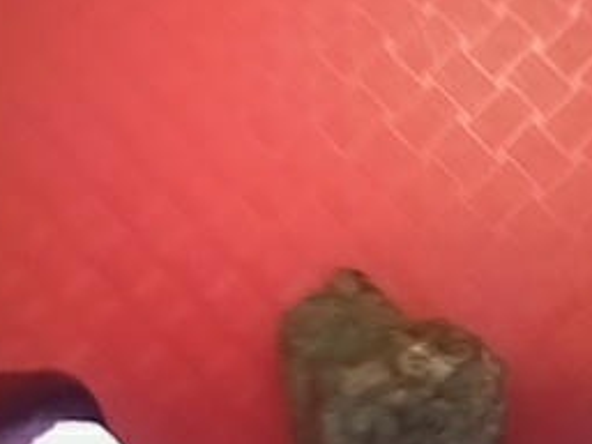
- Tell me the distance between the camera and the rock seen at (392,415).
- Seen from the camera, the rock seen at (392,415) lies at a depth of 4.3 inches.
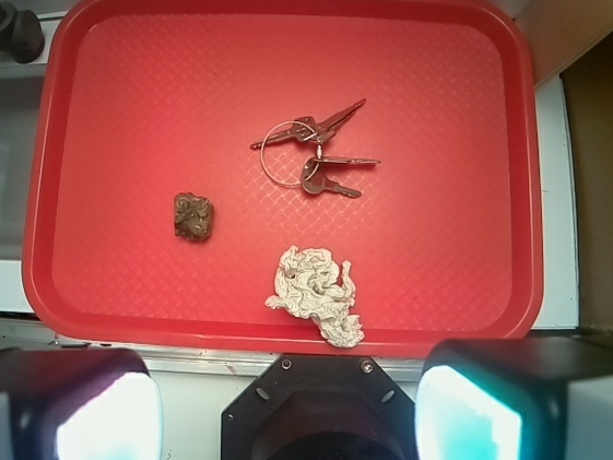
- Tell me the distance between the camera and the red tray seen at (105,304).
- Seen from the camera, the red tray seen at (105,304) lies at a depth of 10.9 inches.
